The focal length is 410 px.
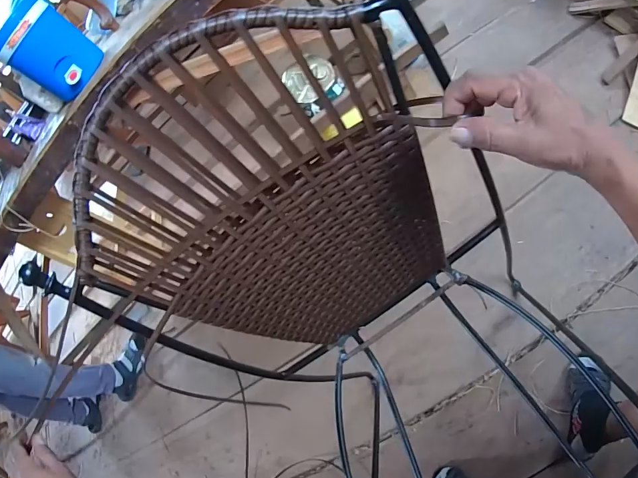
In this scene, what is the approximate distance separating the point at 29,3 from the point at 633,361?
5.057 ft

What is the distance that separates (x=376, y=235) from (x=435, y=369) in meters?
0.62

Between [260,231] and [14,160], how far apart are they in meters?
0.95

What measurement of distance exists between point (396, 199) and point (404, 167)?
38mm

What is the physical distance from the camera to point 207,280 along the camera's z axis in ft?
1.33

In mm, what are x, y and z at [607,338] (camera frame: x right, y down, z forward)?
(658, 226, 749)

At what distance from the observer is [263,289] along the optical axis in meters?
0.44

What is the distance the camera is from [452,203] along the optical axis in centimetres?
103.8

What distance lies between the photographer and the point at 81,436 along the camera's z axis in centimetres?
149.5

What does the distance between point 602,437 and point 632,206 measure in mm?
611

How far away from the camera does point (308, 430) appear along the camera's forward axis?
3.300 ft

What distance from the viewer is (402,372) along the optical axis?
0.96m

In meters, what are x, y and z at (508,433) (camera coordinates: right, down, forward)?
(0.424, 0.436, 0.776)

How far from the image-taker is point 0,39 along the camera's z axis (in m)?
0.61

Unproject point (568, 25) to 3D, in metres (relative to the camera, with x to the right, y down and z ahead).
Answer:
(0.826, -0.717, 1.044)

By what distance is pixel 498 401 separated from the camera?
2.693 ft

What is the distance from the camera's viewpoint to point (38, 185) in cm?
86.9
